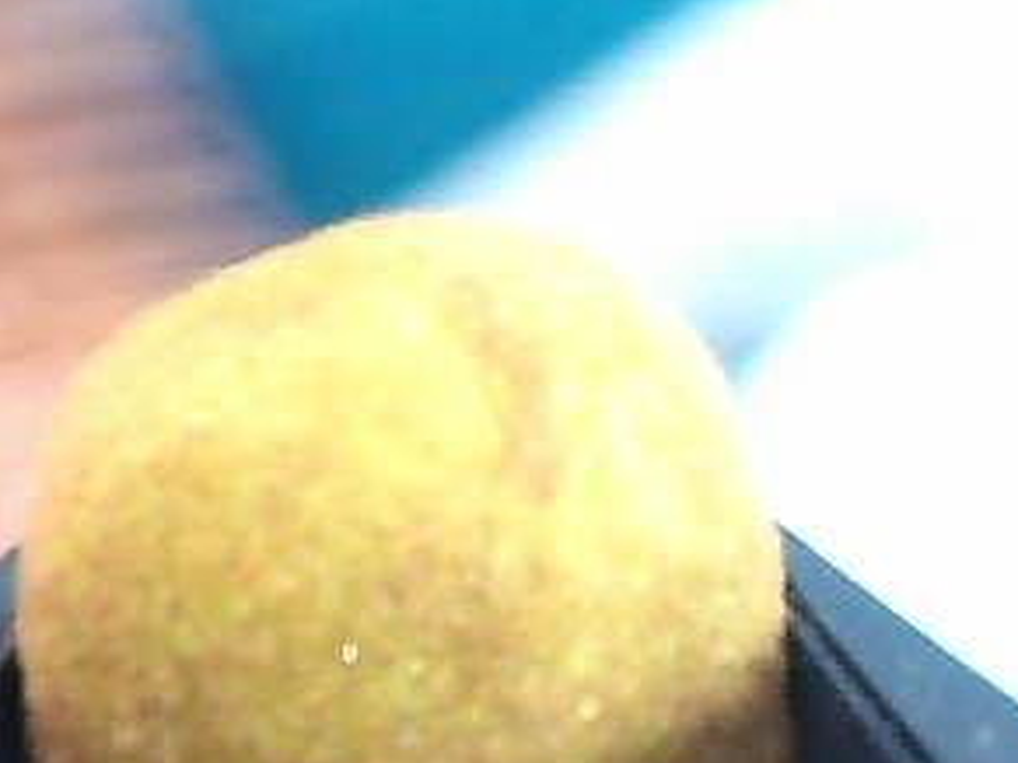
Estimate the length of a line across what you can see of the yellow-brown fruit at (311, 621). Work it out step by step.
True size: about 4.7 cm
Edges: (19, 621), (785, 621)
Apparent size = 785 - 19 = 766 px
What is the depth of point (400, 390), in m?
0.09
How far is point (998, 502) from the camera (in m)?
0.33
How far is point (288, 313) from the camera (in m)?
0.10
